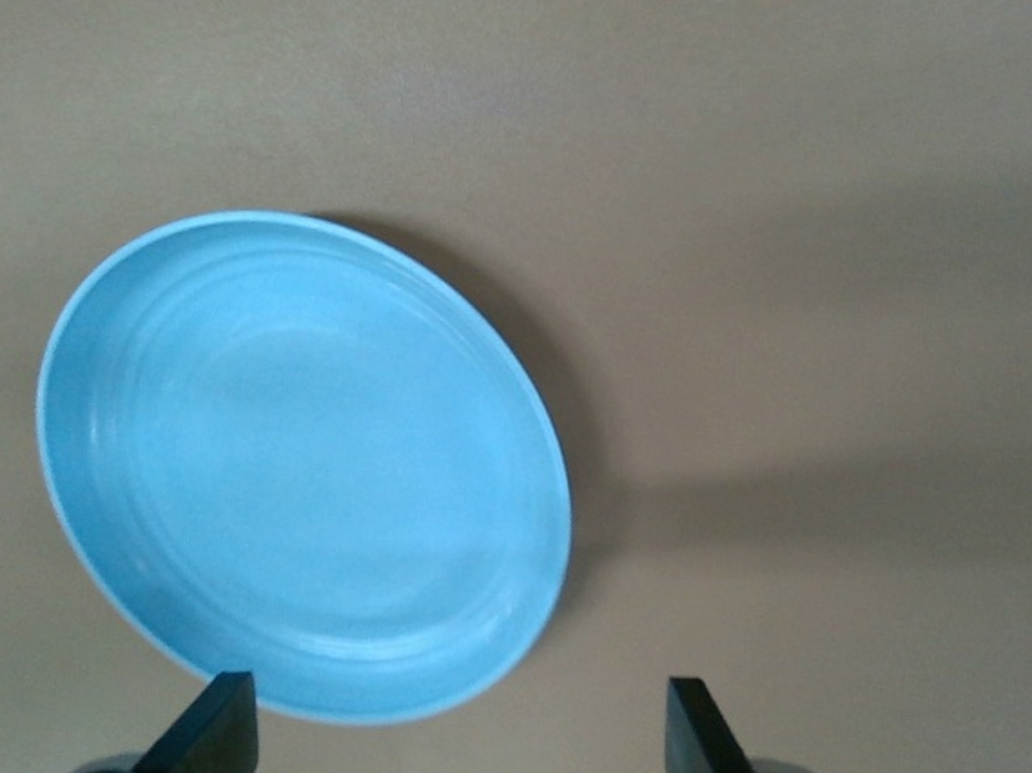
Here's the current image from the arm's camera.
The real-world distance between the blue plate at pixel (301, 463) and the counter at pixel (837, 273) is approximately 0.200 m.
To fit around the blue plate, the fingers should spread 0.200 m.
